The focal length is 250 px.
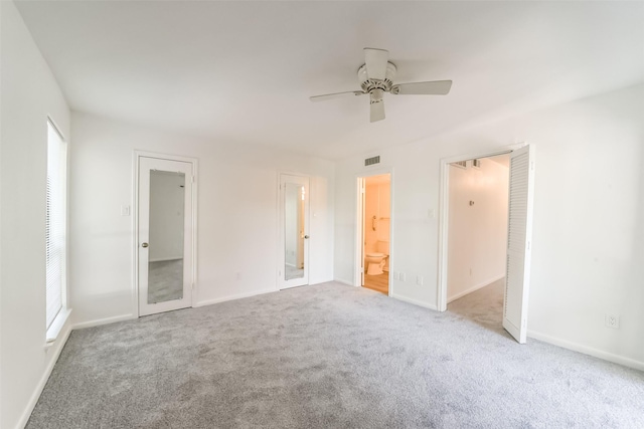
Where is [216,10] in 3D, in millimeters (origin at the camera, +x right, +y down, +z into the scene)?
(-587, -1141, 1418)

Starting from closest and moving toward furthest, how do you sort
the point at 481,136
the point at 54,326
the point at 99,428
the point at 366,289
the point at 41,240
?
the point at 99,428 → the point at 41,240 → the point at 54,326 → the point at 481,136 → the point at 366,289

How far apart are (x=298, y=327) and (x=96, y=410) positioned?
5.84 ft

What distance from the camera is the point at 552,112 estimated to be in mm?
2641

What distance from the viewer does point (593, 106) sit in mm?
2426

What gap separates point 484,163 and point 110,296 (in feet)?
19.6

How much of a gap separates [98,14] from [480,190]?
200 inches

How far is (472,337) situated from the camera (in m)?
2.76

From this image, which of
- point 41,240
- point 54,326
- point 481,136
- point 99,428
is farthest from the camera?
point 481,136

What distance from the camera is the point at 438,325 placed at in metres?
3.06

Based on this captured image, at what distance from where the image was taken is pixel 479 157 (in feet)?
10.4

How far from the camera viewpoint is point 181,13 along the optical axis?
1441mm

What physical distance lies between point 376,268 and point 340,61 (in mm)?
4687

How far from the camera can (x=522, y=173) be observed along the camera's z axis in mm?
2660

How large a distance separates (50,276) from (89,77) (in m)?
1.84

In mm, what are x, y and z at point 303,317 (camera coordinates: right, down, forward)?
(-238, 1325, 3246)

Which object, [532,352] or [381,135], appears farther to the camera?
[381,135]

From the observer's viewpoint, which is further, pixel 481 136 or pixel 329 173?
pixel 329 173

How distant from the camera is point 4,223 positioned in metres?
1.37

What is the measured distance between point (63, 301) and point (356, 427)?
322 cm

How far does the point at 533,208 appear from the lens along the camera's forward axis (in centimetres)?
276

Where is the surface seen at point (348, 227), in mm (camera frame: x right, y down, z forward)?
(520, 255, 4949)
